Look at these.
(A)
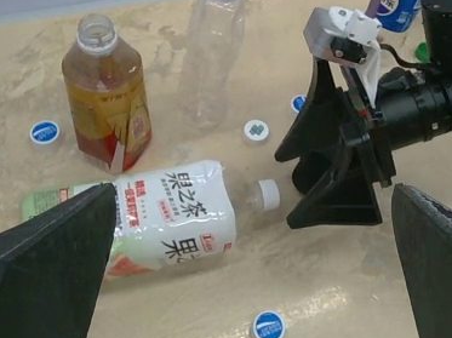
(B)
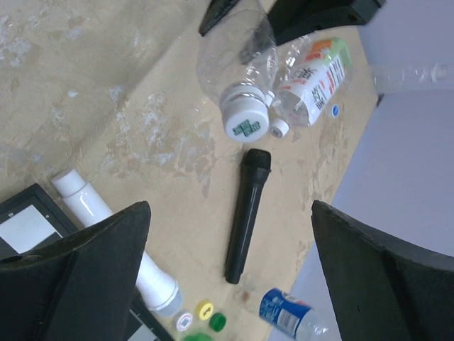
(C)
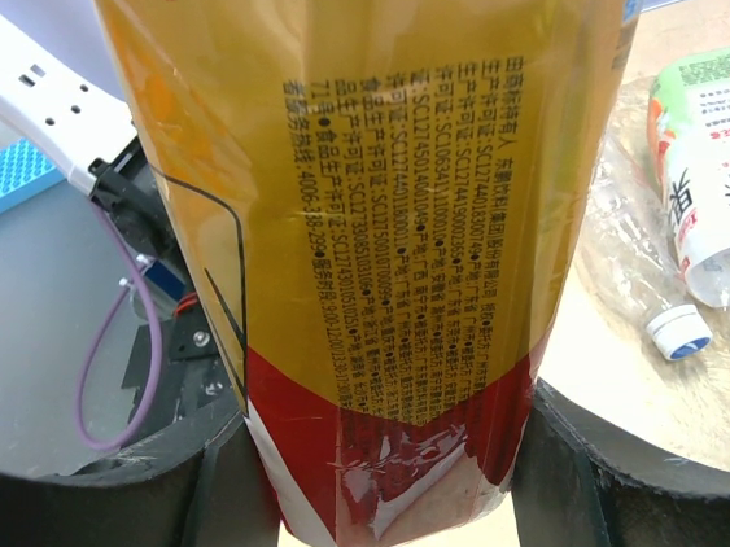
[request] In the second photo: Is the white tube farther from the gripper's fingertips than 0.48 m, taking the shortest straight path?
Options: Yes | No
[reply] No
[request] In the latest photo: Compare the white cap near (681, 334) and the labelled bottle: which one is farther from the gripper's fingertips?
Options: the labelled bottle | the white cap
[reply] the labelled bottle
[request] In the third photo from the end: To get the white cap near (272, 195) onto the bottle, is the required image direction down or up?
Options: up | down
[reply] up
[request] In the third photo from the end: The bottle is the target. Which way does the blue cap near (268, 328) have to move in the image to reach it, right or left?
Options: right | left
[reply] left
